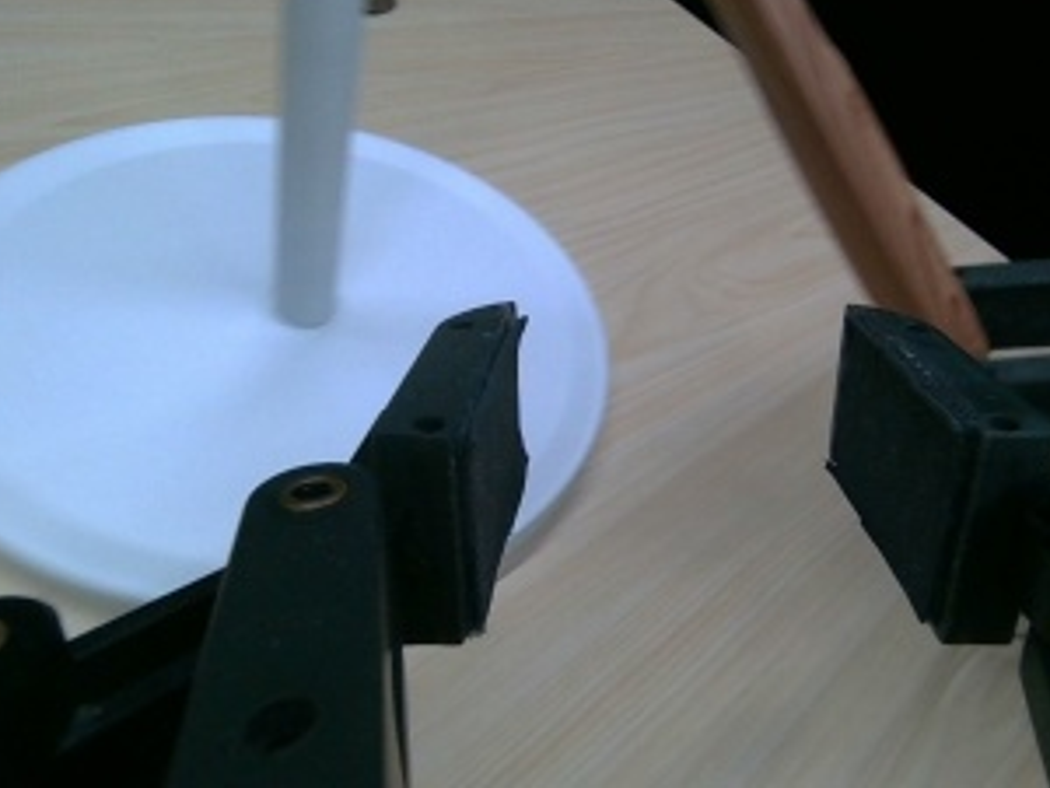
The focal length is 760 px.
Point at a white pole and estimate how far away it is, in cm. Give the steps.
Position in the image: (316, 183)
Edge pixels: (280, 131), (346, 138)
Apparent size = sqrt((346 - 280)^2 + (138 - 131)^2) = 66 px
Real size: about 1.7 cm
Distance from the camera = focal length * real size / apparent size = 760 * 1.7 / 66 = 19.6 cm
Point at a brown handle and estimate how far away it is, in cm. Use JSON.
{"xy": [911, 257], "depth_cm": 15.3}
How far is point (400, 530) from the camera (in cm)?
7.9
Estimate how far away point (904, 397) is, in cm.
8.9
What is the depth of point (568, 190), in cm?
36.0
